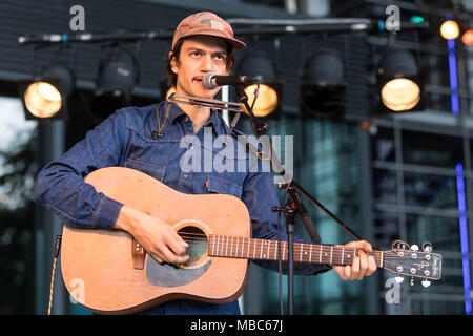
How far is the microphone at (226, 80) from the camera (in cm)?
286.0
